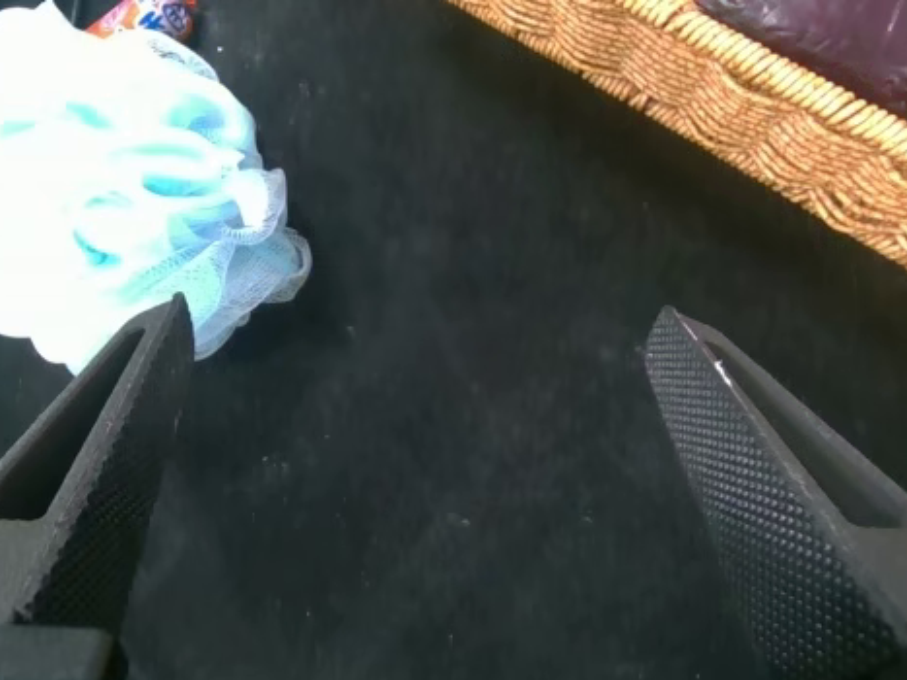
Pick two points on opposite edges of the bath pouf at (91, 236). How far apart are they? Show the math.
Real size ≈ 12.6 cm
Edge pixels: (34, 344), (189, 51)
Size in the image = √((189 - 34)² + (344 - 51)²) = 331 px
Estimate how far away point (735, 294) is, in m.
0.239
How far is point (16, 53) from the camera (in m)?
0.217
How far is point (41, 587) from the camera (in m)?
0.068
